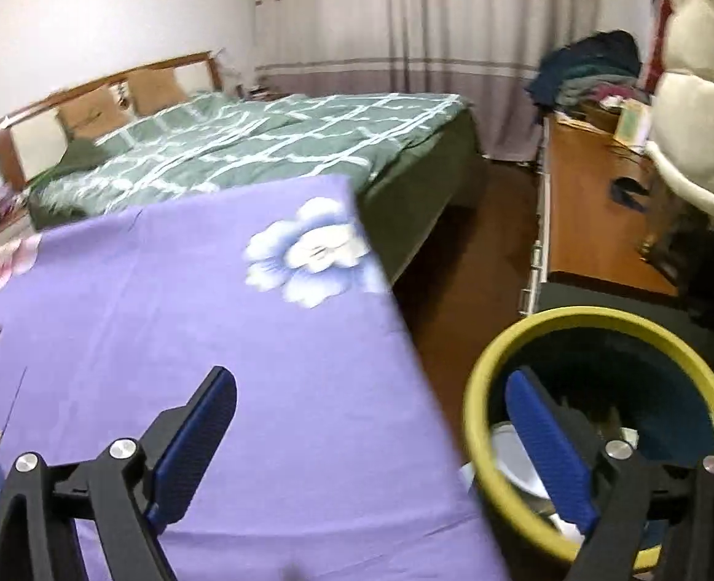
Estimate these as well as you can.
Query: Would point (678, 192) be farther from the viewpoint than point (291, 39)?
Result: no
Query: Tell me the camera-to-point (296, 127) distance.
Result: 147 centimeters
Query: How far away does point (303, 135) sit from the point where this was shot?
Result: 133 centimeters
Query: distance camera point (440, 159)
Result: 144 centimeters
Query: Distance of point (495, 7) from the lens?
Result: 202 centimeters
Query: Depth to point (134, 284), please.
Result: 30 centimeters
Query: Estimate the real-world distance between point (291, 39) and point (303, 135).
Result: 224 centimeters
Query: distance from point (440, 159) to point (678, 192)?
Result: 123 centimeters
